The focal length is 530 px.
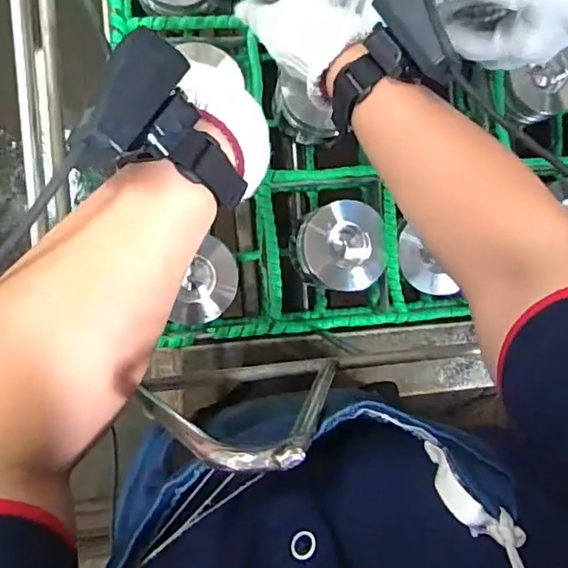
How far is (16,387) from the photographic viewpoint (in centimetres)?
23.3

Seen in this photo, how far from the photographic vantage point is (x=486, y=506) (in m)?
0.220

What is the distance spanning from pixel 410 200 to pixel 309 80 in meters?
0.116

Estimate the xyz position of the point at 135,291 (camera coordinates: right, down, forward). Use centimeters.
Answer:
(-7.4, 0.4, 26.6)

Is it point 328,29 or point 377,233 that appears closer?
point 328,29

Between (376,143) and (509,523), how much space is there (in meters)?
0.250

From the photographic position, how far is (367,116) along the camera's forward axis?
368 mm

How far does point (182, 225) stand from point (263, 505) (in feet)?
0.486

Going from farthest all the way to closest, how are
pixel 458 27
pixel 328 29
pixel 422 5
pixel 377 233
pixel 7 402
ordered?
pixel 377 233
pixel 458 27
pixel 328 29
pixel 422 5
pixel 7 402

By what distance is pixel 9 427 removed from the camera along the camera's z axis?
229 mm

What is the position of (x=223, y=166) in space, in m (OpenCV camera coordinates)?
(-0.034, -0.065, 0.297)

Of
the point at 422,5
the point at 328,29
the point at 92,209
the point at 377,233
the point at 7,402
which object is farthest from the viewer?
the point at 377,233

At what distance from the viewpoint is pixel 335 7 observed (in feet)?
1.266

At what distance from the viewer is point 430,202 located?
1.153ft

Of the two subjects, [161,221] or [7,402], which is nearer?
[7,402]

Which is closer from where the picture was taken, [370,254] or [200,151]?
[200,151]

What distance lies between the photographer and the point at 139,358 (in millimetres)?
269

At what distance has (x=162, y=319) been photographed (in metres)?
0.286

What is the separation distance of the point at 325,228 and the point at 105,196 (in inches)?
12.60

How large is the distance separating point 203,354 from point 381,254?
226 mm

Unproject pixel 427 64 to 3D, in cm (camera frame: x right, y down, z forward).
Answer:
(9.1, -13.9, 33.7)

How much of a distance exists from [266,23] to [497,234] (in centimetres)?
24.1

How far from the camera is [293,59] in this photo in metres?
0.395
